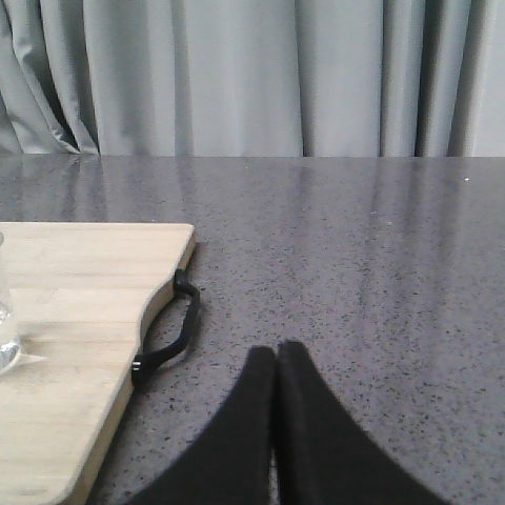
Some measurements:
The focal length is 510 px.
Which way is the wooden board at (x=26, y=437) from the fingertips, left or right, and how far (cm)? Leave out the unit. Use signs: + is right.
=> -10.3
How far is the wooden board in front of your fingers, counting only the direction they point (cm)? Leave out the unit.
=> 7.2
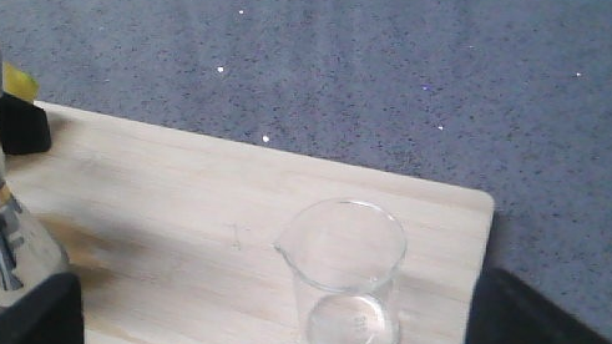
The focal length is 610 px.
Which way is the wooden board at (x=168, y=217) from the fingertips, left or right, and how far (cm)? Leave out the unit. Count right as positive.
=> -6.5
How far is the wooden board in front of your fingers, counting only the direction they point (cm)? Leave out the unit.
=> 22.3
